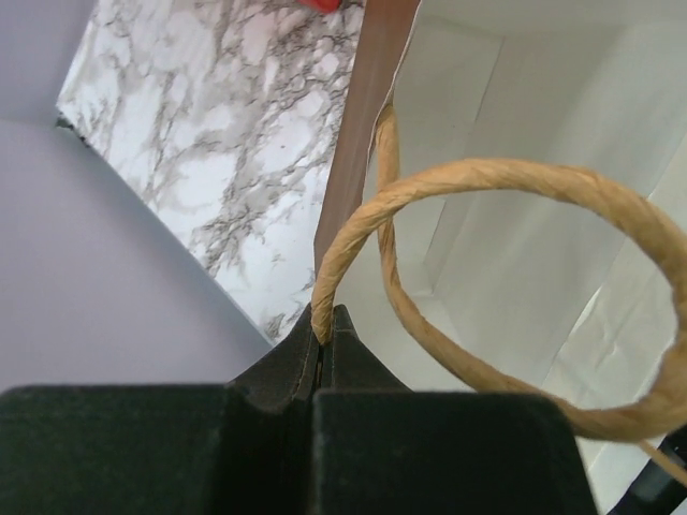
camera to pixel x=105, y=323 distance pls
A rough figure will do. Reply in plain English.
The camera sees pixel x=105, y=323 at a depth of 17 in.
Any idea how far pixel x=126, y=86 is from pixel x=63, y=276? A rough figure will do. Reply in plain English.
The distance of pixel x=126, y=86 from pixel x=63, y=276 is about 11 in.
How far does the camera sit from pixel x=252, y=209? A rough figure will do. Reply in plain English.
Seen from the camera, pixel x=252, y=209 lies at a depth of 20 in.
Could you work out the distance between pixel x=322, y=124 and pixel x=105, y=323? A rough figure will do. Reply in plain English.
The vector from pixel x=322, y=124 to pixel x=105, y=323 has a length of 12 in.
Could you estimate how much farther pixel x=126, y=86 is from the camera than pixel x=322, y=124? A rough figure will do. Reply in plain English.
Seen from the camera, pixel x=126, y=86 lies further off than pixel x=322, y=124 by about 4 in.
Estimate the distance that separates pixel x=252, y=209 and pixel x=127, y=186. A rough figure will do. Reply in plain English.
From pixel x=252, y=209 to pixel x=127, y=186 it is 9 in.
Which object, pixel x=127, y=186 or pixel x=63, y=276, has more distance to the camera? Reply in plain English.
In terms of distance to the camera, between pixel x=127, y=186 and pixel x=63, y=276 the larger belongs to pixel x=127, y=186.
From where this photo was taken, how far away is pixel x=175, y=349? A rough figure will do. Reply in plain English.
The camera depth at pixel x=175, y=349 is 18 in.
